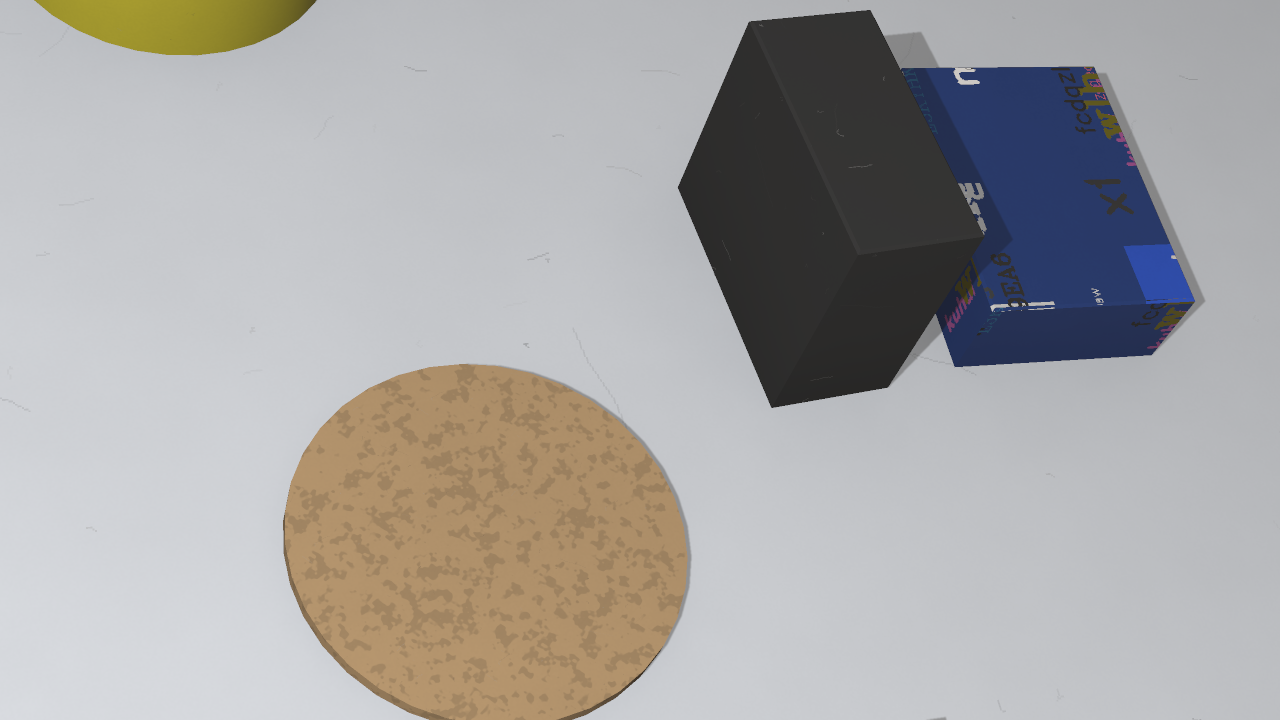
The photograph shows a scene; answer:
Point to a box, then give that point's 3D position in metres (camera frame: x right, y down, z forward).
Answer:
[1049,220], at (0.119, -0.041, 0.609)

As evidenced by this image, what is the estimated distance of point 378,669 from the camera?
0.506m

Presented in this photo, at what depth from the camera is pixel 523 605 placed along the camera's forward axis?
0.525 meters

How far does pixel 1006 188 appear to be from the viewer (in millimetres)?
611

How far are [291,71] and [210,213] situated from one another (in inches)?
2.30

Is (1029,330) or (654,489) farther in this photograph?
(1029,330)

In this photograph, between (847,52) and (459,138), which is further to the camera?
(459,138)

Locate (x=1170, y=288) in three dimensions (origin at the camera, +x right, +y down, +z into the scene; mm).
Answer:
(154, -21, 606)

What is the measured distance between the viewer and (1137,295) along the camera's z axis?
0.601m

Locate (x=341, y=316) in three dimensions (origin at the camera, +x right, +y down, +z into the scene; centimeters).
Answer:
(-8.1, -1.2, 56.5)

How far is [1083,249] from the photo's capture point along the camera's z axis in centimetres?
60.6

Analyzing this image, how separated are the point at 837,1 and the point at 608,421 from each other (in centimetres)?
19.3

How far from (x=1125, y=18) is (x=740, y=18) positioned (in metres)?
0.142

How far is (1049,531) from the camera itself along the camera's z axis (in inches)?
23.01

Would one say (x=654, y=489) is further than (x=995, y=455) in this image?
No

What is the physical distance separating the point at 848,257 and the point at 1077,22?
0.218m

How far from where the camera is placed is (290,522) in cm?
52.2

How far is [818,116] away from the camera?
0.546 m
